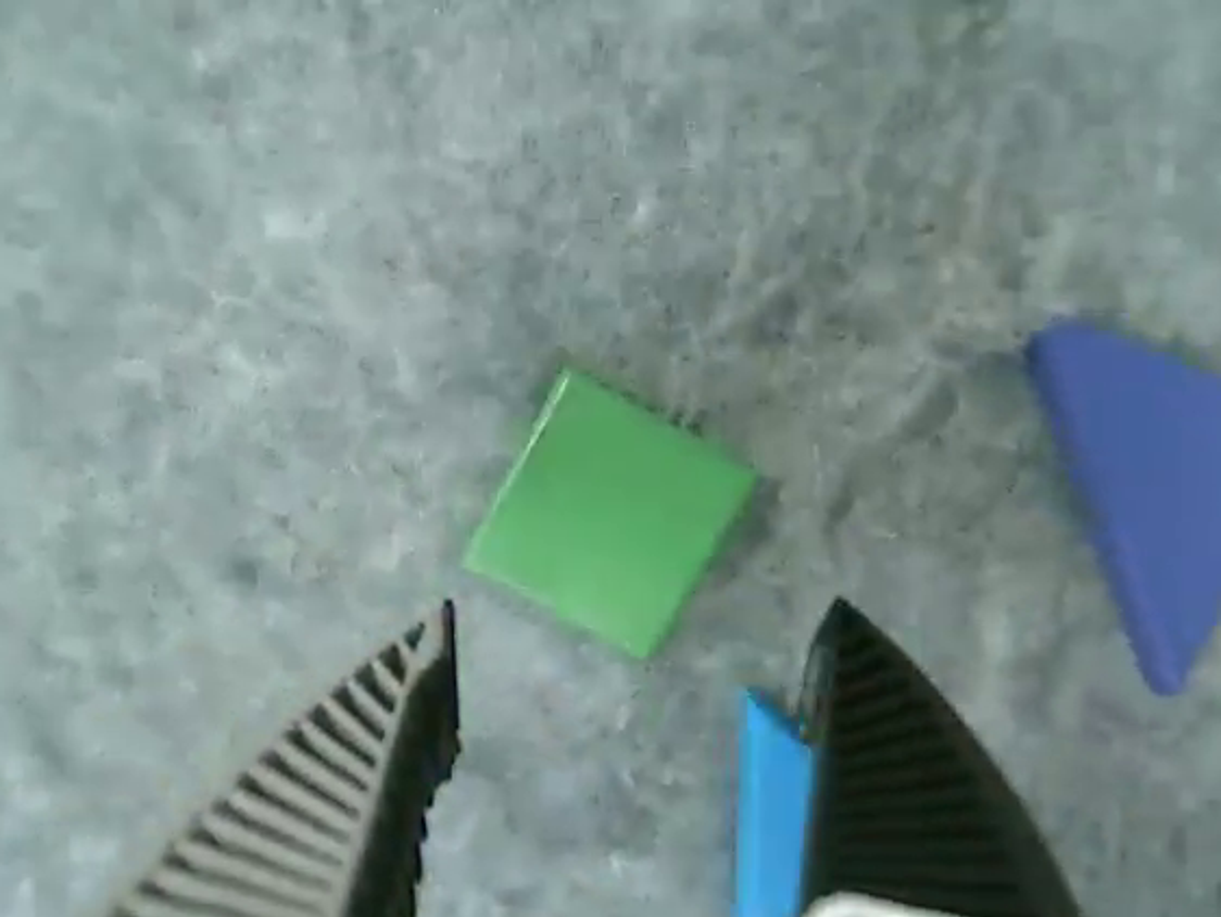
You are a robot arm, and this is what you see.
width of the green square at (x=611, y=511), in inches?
Probably around 1.2 in.
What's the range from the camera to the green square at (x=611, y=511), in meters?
About 0.140 m.
